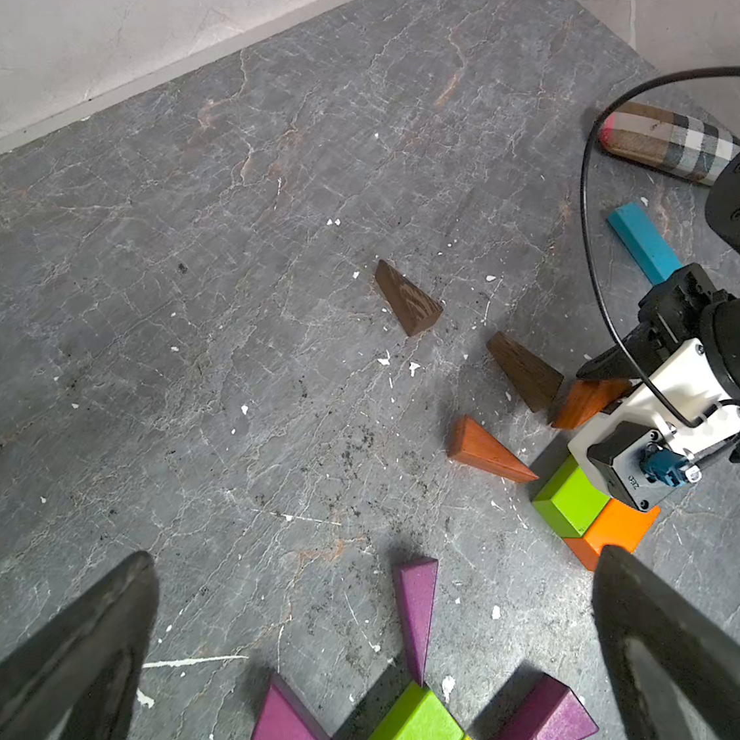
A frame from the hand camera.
(1) What's the forward offset of the orange brick seen at 620,526 from the fingertips along the tool axis? Tell me briefly.
Solution: About 5.9 inches, forward only.
(2) What's the forward offset of the green brick seen at 572,502 from the fingertips along the tool axis? Tell me briefly.
Solution: About 6.2 inches, forward only.
(3) The green brick seen at 572,502: left or right of the hand? Tell me briefly.
Solution: Pretty sure it's right.
(4) how much to nudge the hand left or right for the orange brick seen at 620,526
Tell me briefly.
Solution: I'd say 6.6 inches right.
